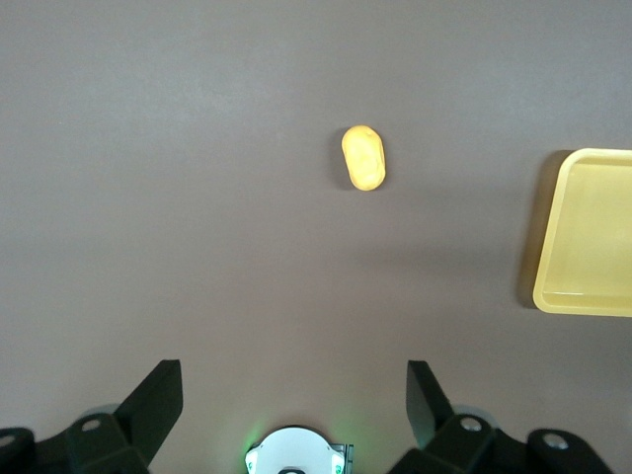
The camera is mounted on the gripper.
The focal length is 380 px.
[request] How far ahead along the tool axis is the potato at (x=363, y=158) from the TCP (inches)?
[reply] approx. 15.2 inches
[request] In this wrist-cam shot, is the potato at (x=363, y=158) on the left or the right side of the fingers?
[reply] right
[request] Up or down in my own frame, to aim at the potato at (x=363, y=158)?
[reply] up
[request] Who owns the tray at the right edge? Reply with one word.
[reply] Unknown
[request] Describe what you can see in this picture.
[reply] A small, rounded yellow object lies on a plain grey surface, with a pale yellow tray partly in view on the right. Two black gripper fingers reach in from the bottom corners, and between them is a white, rounded device with a greenish glow at its sides.
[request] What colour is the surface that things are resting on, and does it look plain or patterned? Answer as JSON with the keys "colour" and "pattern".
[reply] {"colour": "grey", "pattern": "plain"}
